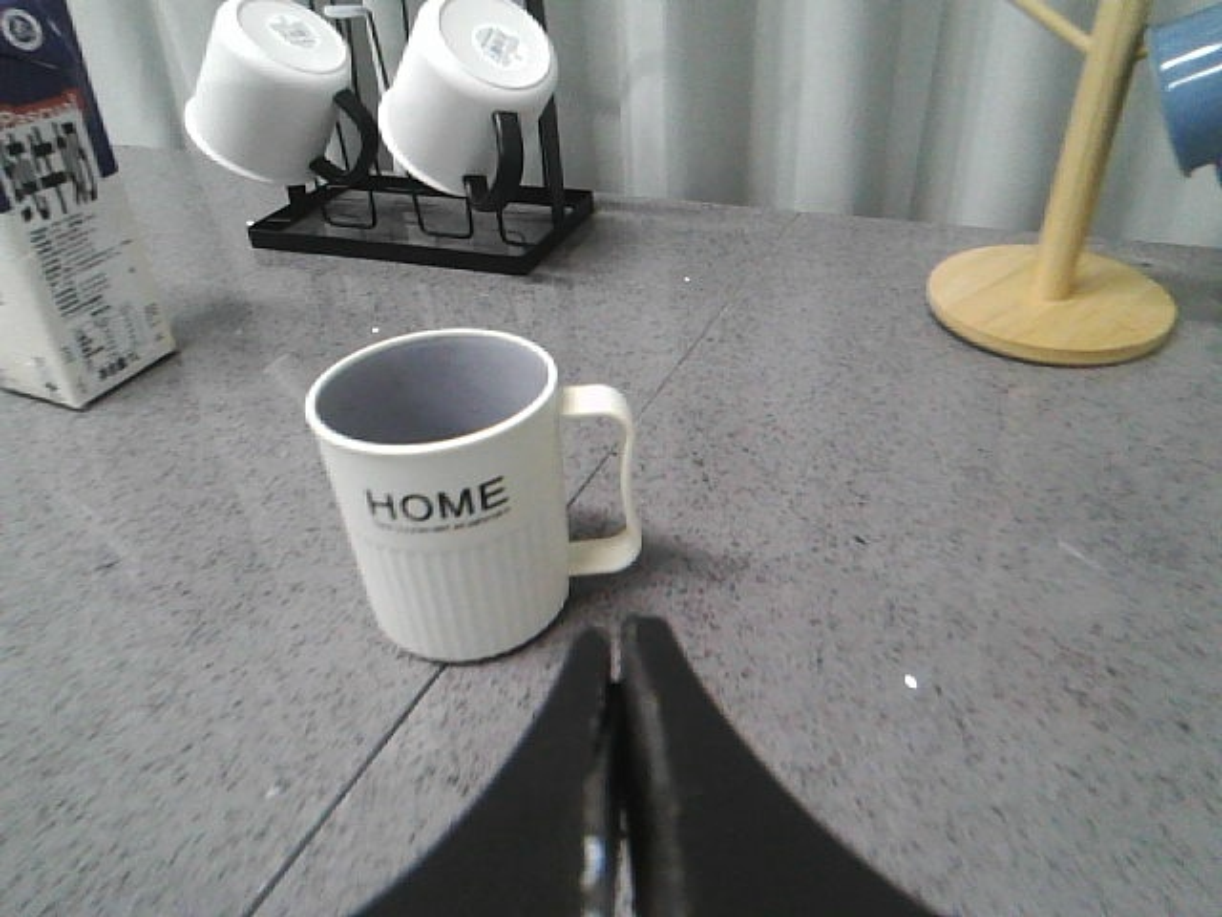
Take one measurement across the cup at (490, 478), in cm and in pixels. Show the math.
True span ≈ 11.3 cm
Edge pixels: (440, 332), (542, 630)
Span in pixels = √((542 - 440)² + (630 - 332)²) = 315 px
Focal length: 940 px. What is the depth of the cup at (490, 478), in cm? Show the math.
Distance = focal length · true span / span in pixels = 940 · 11.3 / 315 = 33.7 cm
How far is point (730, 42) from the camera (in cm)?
68.1
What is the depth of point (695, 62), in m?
0.684
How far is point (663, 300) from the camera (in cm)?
58.0
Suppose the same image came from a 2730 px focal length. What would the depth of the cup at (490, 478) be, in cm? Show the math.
Distance = focal length · true span / span in pixels = 2730 · 11.3 / 315 = 97.9 cm
